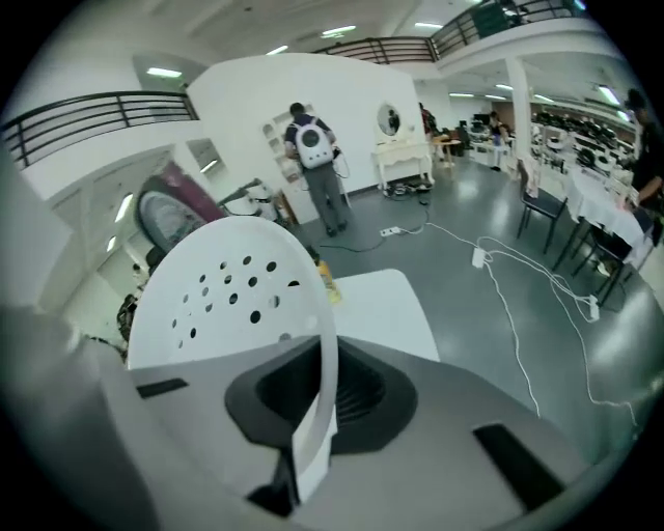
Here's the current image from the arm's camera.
Input: Is pixel (442,309) nearer to the camera than pixel (282,182), or the other way round?
Output: pixel (442,309)
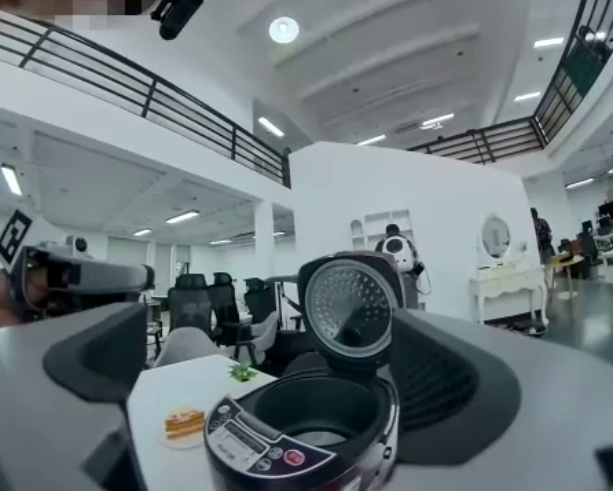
Input: Is pixel (140,123) nearer to the camera than pixel (371,46), or the other way round?
Output: pixel (140,123)
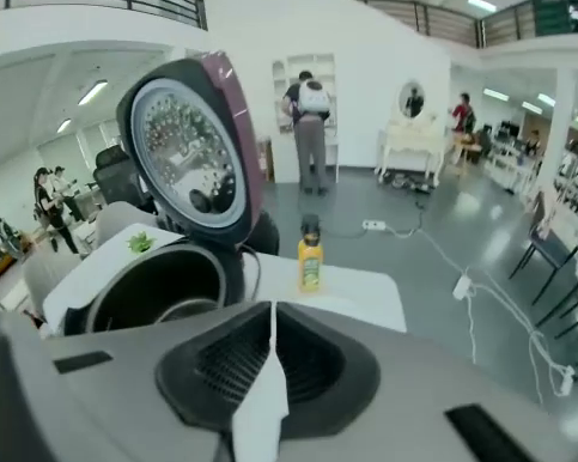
Input: Is pixel (364,237) nearer to the camera than pixel (320,53), or the other way round?
Output: pixel (364,237)
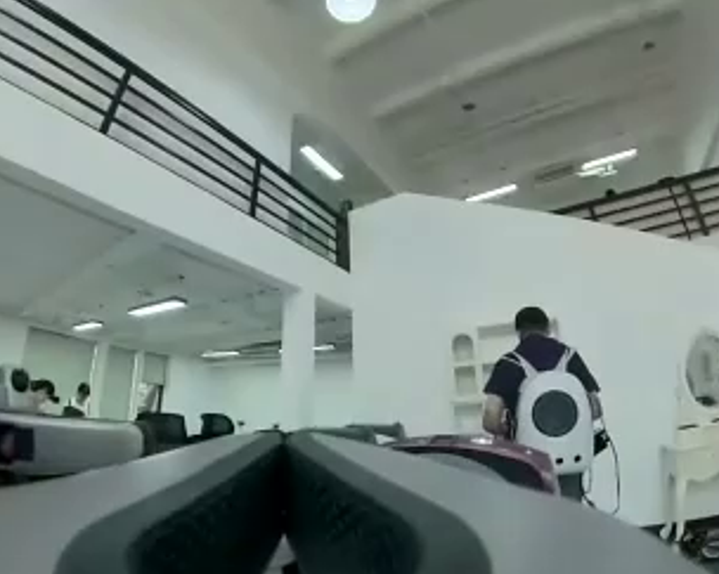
Input: Is pixel (218,157) nearer to the camera than pixel (341,268), or the other way round?
Output: pixel (218,157)
